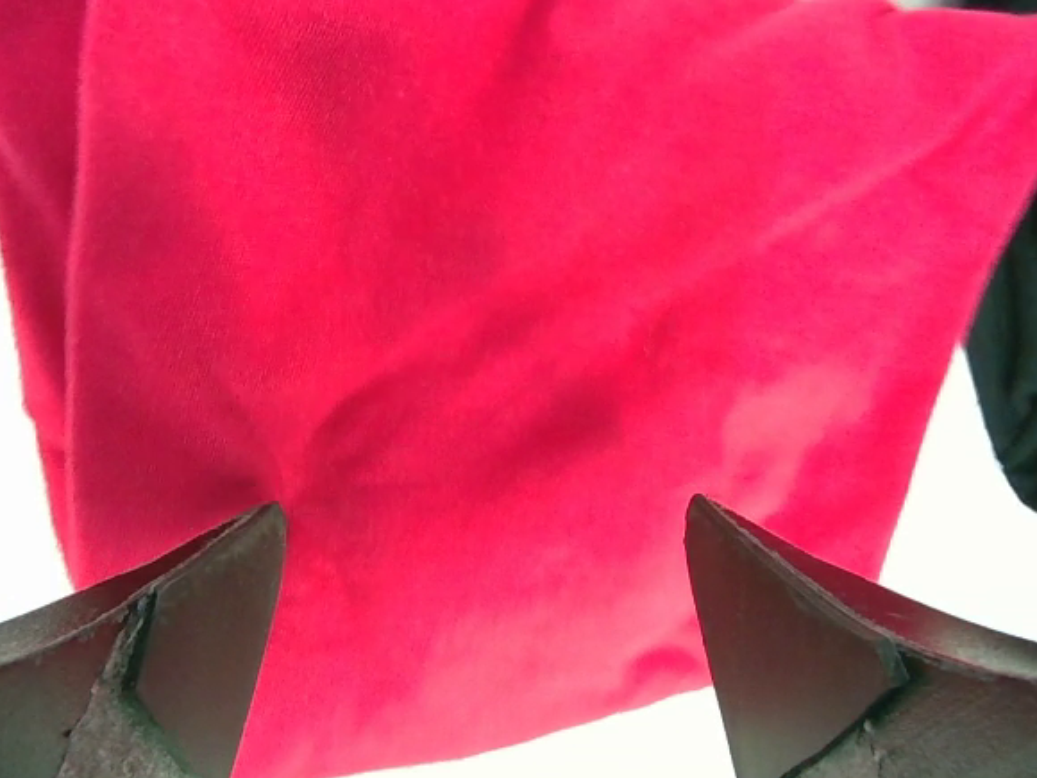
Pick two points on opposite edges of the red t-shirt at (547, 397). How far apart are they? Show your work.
Actual span ≈ 22.4 cm
Opposite edges: (24, 397), (934, 397)
Apparent span = 934 - 24 = 910 px
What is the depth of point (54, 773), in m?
0.071
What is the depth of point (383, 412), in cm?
14.6
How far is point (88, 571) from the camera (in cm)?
13.7
